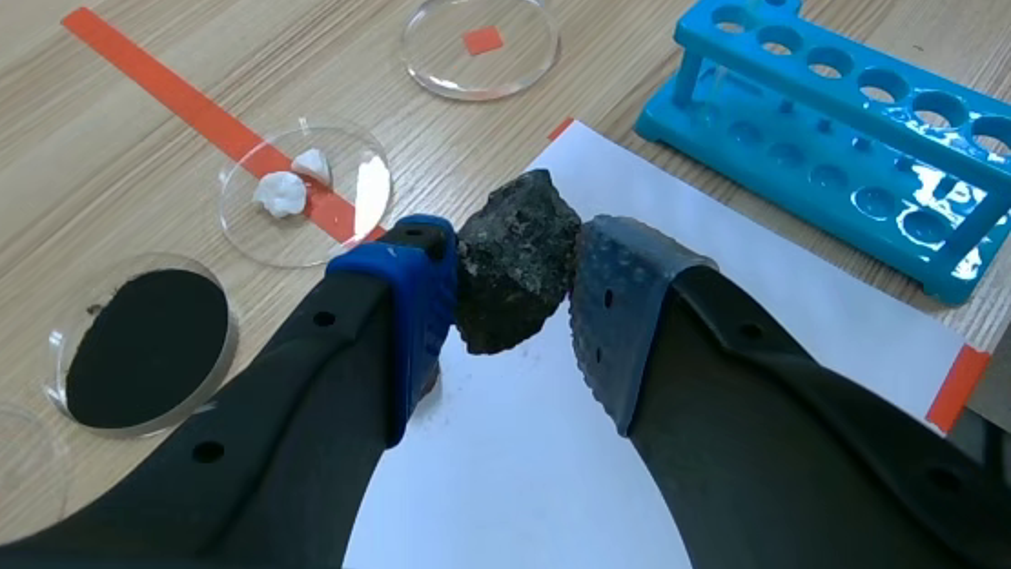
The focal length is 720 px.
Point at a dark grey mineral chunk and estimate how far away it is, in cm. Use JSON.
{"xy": [520, 243], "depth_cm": 14.6}
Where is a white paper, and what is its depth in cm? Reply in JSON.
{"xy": [520, 540], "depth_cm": 26.4}
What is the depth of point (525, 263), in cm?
14.5
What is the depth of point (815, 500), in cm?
7.8
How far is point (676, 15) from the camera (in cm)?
40.4
